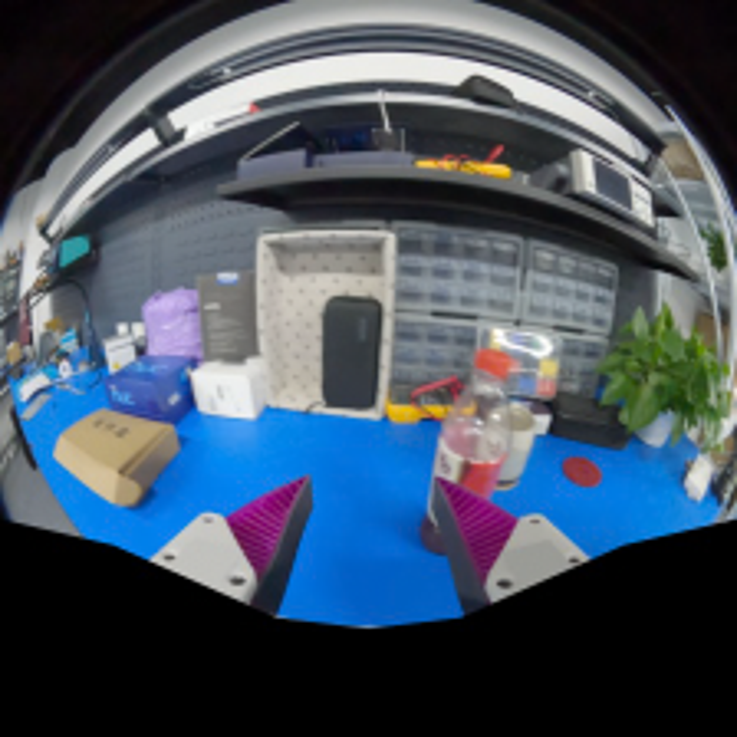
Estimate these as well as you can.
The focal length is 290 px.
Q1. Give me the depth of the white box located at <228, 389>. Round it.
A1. The camera is 0.51 m from the white box located at <228, 389>.

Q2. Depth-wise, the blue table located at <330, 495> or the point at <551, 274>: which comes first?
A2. Looks like the blue table located at <330, 495>.

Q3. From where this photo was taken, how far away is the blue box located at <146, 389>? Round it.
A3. Somewhere near 0.41 m.

